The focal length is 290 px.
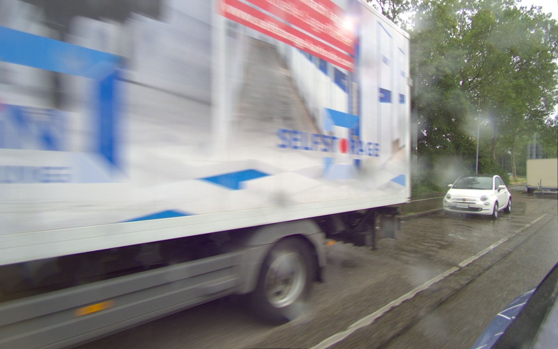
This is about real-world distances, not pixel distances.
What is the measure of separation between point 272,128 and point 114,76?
4.55 ft

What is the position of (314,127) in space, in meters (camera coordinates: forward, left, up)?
(3.16, -0.43, 0.46)

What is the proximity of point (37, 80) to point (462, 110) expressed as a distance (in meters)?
21.8

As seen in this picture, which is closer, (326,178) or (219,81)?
(219,81)

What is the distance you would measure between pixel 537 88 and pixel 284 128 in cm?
4273

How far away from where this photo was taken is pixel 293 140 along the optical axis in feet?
9.65

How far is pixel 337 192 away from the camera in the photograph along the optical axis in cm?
339

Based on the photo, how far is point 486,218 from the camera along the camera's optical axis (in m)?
9.83

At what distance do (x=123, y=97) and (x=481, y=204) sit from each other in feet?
37.5

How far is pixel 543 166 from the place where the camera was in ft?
72.4

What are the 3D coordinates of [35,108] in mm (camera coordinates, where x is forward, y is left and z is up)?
(1568, 1305, 328)

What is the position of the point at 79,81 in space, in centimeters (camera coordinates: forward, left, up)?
(171, 116, 51)

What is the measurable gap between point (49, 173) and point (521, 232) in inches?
379

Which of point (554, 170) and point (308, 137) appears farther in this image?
point (554, 170)

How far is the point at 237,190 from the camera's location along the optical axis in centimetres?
244

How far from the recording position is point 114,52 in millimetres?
1805

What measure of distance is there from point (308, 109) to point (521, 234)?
7.47m

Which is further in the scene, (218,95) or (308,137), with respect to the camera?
(308,137)

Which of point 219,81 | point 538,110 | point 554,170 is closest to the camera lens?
point 219,81

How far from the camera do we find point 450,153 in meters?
26.5

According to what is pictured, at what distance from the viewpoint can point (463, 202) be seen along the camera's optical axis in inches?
402

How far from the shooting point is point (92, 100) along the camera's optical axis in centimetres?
175

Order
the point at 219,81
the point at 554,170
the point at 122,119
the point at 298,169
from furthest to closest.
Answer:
the point at 554,170, the point at 298,169, the point at 219,81, the point at 122,119
